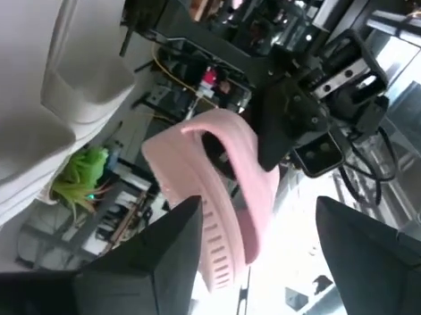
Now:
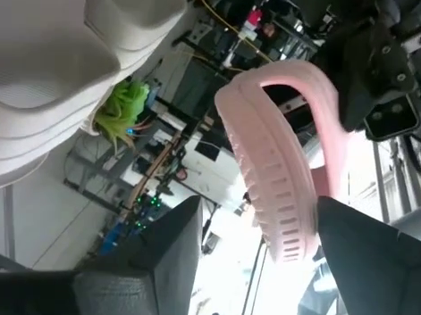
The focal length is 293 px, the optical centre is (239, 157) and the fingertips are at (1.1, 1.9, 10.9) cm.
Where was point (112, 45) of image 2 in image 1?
[67, 119]
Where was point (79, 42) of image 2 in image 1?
[36, 120]
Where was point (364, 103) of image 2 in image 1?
[281, 144]
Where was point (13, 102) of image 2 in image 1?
out of view
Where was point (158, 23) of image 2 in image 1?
[110, 98]
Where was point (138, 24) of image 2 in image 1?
[92, 101]
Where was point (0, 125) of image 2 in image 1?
out of view
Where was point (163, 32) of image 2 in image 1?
[115, 104]
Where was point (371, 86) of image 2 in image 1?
[288, 129]
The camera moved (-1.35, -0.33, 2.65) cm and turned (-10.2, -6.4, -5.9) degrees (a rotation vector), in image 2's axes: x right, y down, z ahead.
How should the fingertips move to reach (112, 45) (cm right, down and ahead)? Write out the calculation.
Same point in image 1: (67, 119)
Lens distortion: small
With the camera's turn undone = (67, 119) rotated by (10.2, 6.4, 5.9) degrees = (109, 52)
Shift in y = 52 − 45 = 7 px, too small to triangulate
Depth by eye ≈ 20.2 cm
Right of the camera = (x − centre x) × depth ÷ focal length = (112 − 239) × 20.2 ÷ 293 = -8.8 cm
Down from the camera = (y − centre y) × depth ÷ focal length = (45 − 157) × 20.2 ÷ 293 = -7.7 cm
From the fingertips = (right, down, depth) − fingertips = (-8.8, -7.7, 20.2) − (1.1, 1.9, 10.9) = (-9.9, -9.6, 9.3) cm
Between the fingers? no
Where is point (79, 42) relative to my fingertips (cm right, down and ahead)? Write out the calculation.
Same point in image 1: (36, 120)
Lens distortion: small
With the camera's turn undone = (36, 120) rotated by (10.2, 6.4, 5.9) degrees = (81, 51)
Shift in y = 51 − 42 = 9 px, too small to triangulate
Depth by eye ≈ 19.0 cm
Right of the camera ≈ -10.5 cm
Down from the camera ≈ -7.6 cm
From the fingertips = (right, down, depth) − fingertips = (-10.5, -7.6, 19.0) − (1.1, 1.9, 10.9) = (-11.6, -9.5, 8.1) cm
Between the fingers? no
